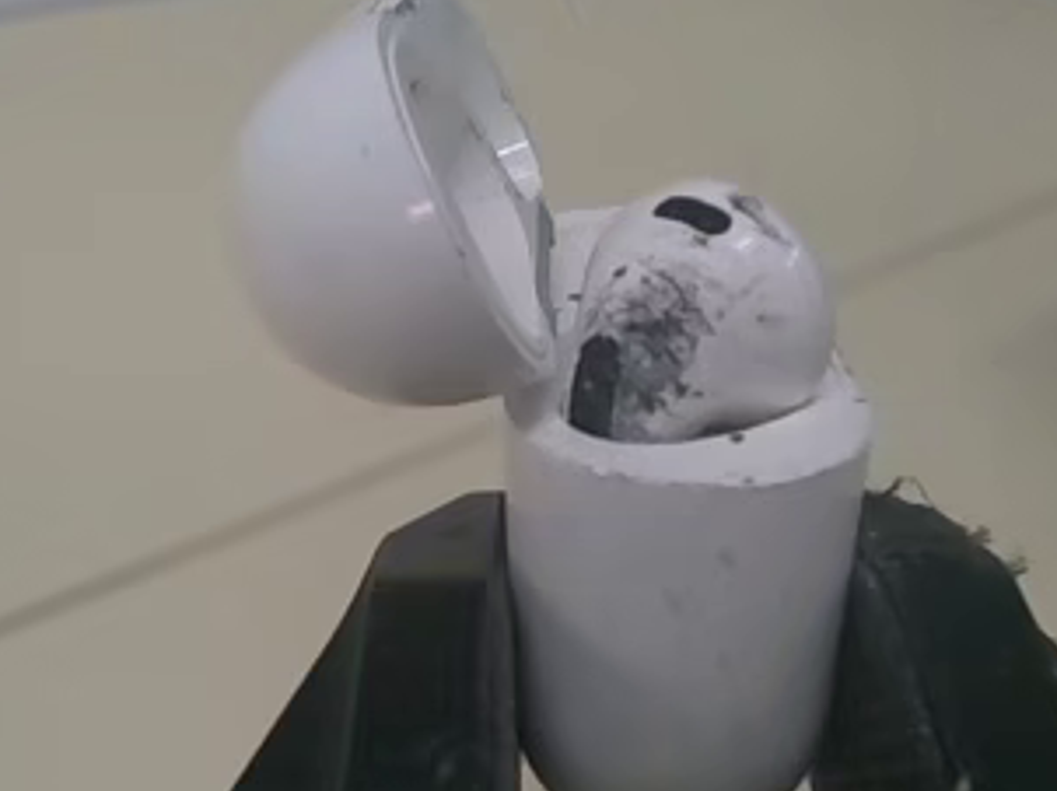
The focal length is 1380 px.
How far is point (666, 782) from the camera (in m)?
0.077
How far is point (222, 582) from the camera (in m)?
0.257
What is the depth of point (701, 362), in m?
0.072
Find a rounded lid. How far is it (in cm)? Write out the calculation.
Position in the image: (390, 183)
Edge pixels: (345, 23), (433, 405)
Size in the image = √((433 − 345)² + (405 − 23)²) = 392 px
Physical size ≈ 2.0 cm
Distance from the camera = focal length × physical size ÷ size in the image = 1380 × 2.0 ÷ 392 = 7.0 cm
